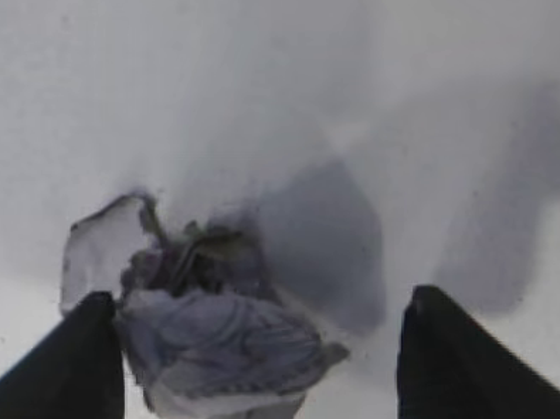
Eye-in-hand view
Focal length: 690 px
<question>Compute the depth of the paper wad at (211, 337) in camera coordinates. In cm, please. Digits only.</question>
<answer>10.6</answer>
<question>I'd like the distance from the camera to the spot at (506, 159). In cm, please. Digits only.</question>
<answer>12.3</answer>
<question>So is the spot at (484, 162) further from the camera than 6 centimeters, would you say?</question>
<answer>Yes</answer>
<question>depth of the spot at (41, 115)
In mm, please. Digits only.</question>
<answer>127</answer>
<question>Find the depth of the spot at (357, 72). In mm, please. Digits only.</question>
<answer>121</answer>
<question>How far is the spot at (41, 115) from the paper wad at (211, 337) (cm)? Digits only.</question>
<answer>5.4</answer>
